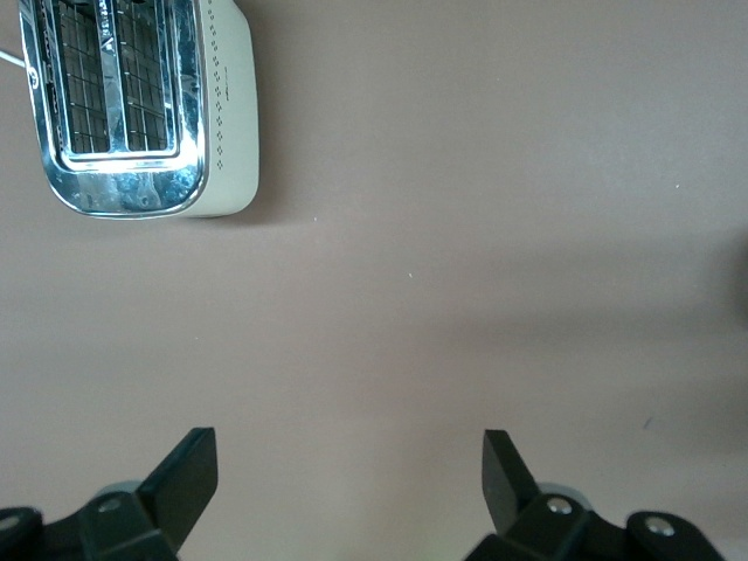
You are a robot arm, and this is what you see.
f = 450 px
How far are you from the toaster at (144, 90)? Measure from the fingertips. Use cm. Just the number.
40
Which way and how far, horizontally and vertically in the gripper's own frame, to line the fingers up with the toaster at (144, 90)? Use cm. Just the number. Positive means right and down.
[-21, -22]
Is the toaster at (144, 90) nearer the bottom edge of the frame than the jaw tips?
no
